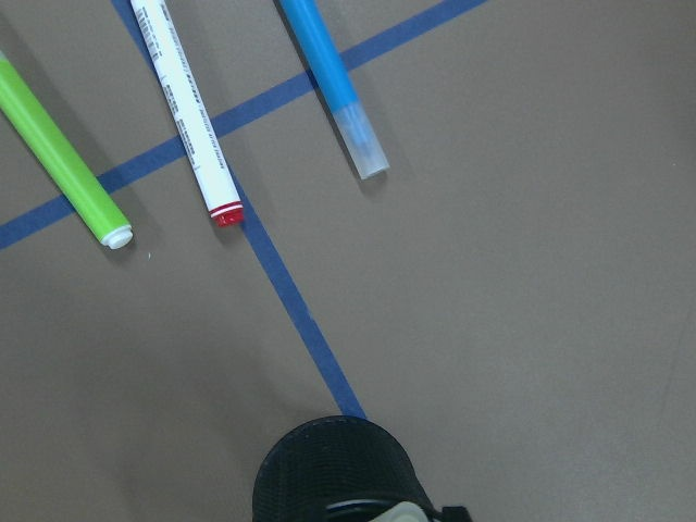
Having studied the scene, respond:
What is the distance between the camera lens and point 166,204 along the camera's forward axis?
0.25 metres

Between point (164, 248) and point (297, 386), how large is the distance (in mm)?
94

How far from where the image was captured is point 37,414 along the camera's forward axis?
0.781ft

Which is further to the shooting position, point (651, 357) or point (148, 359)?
point (651, 357)

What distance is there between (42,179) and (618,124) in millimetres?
295

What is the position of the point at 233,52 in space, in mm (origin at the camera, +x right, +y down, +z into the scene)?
(-57, -104, 249)

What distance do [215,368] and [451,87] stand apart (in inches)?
7.32

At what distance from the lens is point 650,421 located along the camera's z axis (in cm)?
27.5

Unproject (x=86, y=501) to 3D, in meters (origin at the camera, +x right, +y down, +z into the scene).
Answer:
(-0.125, 0.114, 0.241)

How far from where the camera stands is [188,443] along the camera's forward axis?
0.25 meters

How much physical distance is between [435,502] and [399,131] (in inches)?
7.58

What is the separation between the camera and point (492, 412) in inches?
10.40

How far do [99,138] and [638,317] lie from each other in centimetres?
29.3

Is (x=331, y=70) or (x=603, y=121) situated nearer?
(x=331, y=70)

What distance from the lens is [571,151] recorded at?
10.60 inches

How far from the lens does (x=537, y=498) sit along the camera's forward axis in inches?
10.52

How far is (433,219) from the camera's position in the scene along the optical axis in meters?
0.26

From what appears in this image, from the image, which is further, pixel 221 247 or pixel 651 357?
pixel 651 357

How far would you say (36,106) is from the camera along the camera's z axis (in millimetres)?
230

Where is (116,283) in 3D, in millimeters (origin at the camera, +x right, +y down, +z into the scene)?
(-111, 10, 243)

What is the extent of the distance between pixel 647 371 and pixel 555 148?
13.1cm
